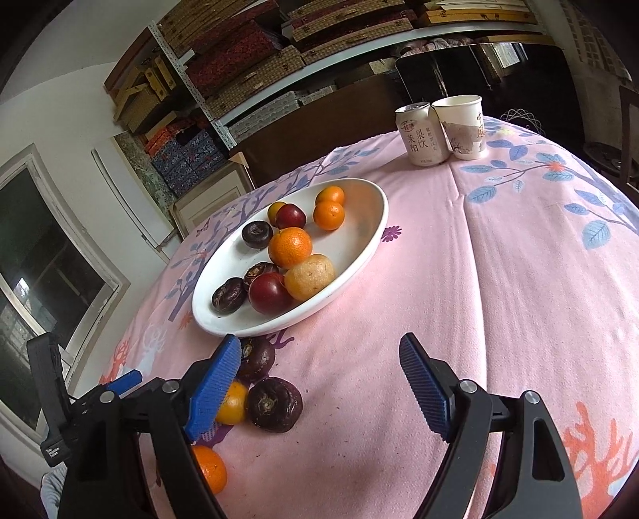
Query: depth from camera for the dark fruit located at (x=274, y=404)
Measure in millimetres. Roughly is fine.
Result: 145
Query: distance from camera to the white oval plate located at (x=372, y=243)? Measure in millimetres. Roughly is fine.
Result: 187
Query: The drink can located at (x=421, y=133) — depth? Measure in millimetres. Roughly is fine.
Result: 275
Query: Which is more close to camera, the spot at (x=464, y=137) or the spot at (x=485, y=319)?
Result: spot at (x=485, y=319)
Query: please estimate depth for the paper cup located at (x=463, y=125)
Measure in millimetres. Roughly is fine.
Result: 234
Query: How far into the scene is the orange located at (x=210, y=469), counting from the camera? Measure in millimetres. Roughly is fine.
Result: 115
